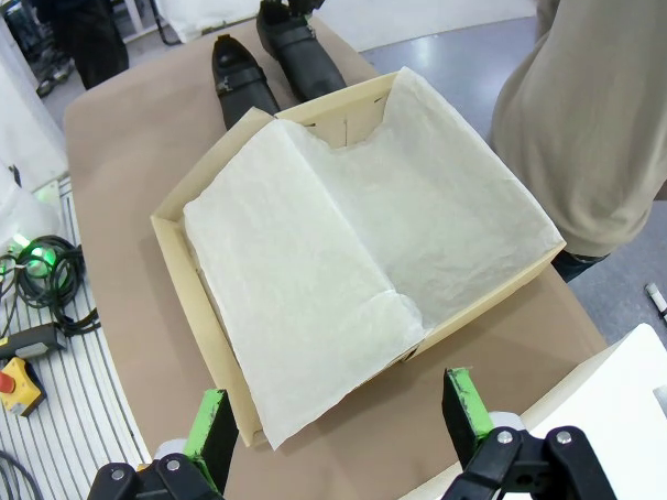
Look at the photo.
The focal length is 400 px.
Find the distance between pixel (523, 303) and the camera.
[A] 873 mm
[B] 281 mm
[C] 1540 mm
[D] 495 mm

D

How far back from the lens is pixel (549, 34)?
[A] 231 mm
[B] 110 mm
[C] 52 mm
[D] 485 mm

D

Please report the distance between the lens and pixel (167, 386).
[A] 1432 mm
[B] 449 mm
[C] 802 mm
[D] 2560 mm

B

How far away does pixel (63, 452) sit from the point where this was shot?
[A] 239 mm
[B] 504 mm
[C] 1062 mm
[D] 2238 mm

B

Relative to the camera, is pixel (593, 63) farther off than pixel (426, 333)?
[A] No
[B] Yes

B

Estimate the true distance between pixel (523, 303) and pixel (167, 386).
[A] 118 mm
[B] 475 mm
[C] 299 mm
[D] 188 mm

B

What's the z-distance of pixel (427, 9) from the camera?
[A] 1803 mm
[B] 2550 mm

B

